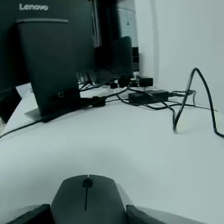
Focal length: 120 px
The Euclidean distance from pixel (13, 117) to the mouse at (88, 220) measures 21.8in.
The distance between the camera and the mouse at (88, 220) comes out to 2.3in.
Out of pixel (53, 215) and pixel (97, 166), closest to the camera is pixel (53, 215).
